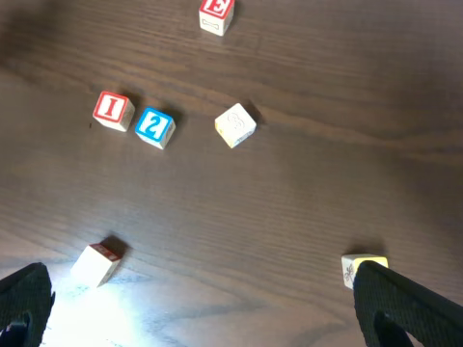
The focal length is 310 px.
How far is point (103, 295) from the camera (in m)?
0.321
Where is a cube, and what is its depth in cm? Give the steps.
Location: (235, 124)
Endpoints: (221, 135), (249, 114)
Size in pixels = √((249 − 221)² + (135 − 114)²) = 35 px
True size ≈ 3.5 cm
Depth = focal length × true size / size in pixels = 310 × 3.5 / 35 = 31.0 cm
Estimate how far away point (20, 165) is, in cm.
34.9
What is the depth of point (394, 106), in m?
0.336
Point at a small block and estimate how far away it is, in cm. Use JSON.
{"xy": [349, 263], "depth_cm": 29.2}
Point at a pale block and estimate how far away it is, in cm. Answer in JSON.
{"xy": [218, 23], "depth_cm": 34.0}
